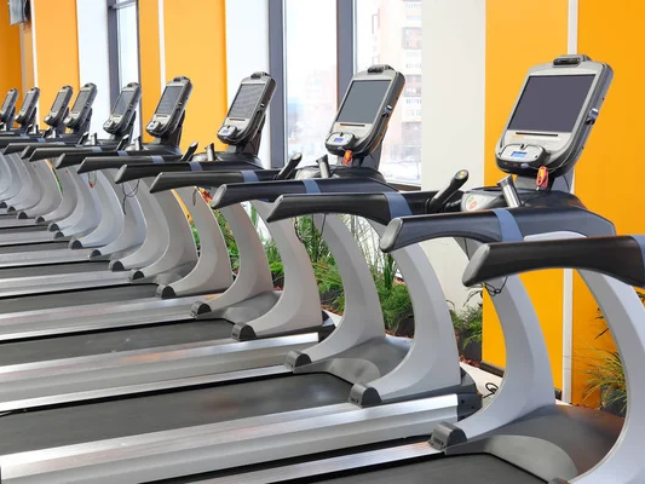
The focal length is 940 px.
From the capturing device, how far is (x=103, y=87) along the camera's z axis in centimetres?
1219

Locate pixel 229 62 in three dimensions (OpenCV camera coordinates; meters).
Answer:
(-0.78, -1.50, 7.81)

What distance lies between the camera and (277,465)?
10.1ft

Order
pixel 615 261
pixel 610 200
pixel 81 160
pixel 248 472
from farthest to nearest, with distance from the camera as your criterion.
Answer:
pixel 81 160 → pixel 610 200 → pixel 248 472 → pixel 615 261

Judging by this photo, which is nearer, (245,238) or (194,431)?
(194,431)

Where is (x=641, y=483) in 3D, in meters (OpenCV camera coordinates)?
(0.84, 0.63, 2.45)

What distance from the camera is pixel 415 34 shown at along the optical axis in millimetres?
5743

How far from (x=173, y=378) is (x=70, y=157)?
6.80ft

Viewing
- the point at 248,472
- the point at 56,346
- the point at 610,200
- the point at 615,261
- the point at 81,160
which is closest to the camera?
the point at 615,261

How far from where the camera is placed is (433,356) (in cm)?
347

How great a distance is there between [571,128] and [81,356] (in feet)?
8.08

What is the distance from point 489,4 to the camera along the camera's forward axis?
3.99 meters

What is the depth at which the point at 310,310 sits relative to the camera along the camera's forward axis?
446 centimetres

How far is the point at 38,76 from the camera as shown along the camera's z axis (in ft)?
41.4

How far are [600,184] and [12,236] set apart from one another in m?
5.21

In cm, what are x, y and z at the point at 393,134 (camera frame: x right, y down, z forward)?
(46, -69, 602)

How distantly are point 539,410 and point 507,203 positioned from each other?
2.43 feet

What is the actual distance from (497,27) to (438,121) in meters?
1.04

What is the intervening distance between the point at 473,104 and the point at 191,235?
1.89 metres

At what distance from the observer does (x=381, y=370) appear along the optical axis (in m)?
3.65

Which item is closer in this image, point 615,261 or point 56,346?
point 615,261

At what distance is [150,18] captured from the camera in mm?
8489

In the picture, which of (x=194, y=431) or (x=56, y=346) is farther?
(x=56, y=346)
